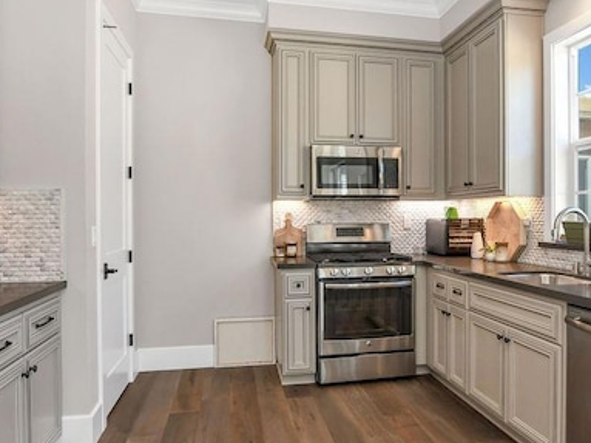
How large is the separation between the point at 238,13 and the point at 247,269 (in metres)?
2.15

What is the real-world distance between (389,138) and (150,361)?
2.67 meters

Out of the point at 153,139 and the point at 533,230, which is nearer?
the point at 533,230

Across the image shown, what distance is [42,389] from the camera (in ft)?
8.23

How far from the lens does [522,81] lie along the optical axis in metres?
3.18

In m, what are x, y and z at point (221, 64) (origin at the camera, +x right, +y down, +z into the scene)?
(-0.60, -1.32, 4.17)

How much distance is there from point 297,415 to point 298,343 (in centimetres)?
60

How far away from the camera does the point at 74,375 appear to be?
9.14 ft

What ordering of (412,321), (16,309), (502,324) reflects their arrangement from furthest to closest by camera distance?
(412,321), (502,324), (16,309)

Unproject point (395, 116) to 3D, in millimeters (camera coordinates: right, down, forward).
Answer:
(849, -880, 3994)

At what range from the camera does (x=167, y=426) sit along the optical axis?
305 centimetres

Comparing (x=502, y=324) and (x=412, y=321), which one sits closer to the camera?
(x=502, y=324)

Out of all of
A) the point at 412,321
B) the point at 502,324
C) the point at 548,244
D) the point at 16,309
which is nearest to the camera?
the point at 16,309

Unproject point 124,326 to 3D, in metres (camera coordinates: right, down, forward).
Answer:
(-1.23, 0.76, 3.74)

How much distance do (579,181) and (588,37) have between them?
90cm

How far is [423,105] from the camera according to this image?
4.04 metres

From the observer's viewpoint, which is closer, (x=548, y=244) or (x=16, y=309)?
(x=16, y=309)

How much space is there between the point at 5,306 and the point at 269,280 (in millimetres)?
2341

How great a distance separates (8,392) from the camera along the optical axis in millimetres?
2161

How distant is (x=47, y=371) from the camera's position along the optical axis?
2576mm

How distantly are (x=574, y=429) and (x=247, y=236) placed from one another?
282cm

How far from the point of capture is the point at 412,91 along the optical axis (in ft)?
13.2

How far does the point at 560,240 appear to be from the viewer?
120 inches
